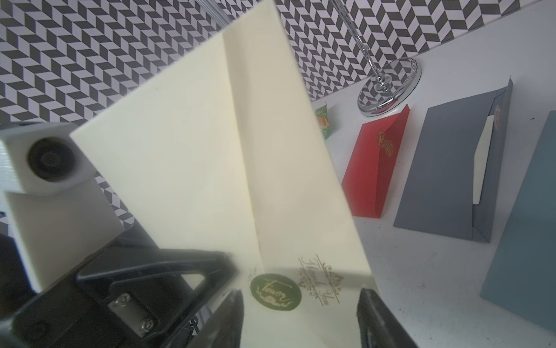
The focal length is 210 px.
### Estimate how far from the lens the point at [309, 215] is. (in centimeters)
about 8.7 centimeters

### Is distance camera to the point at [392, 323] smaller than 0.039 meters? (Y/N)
N

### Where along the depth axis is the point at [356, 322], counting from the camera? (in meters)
about 0.108 meters

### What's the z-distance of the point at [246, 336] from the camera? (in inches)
about 5.4 inches

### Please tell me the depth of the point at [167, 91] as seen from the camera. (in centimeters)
about 8.5 centimeters

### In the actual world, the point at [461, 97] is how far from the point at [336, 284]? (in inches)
about 15.4 inches

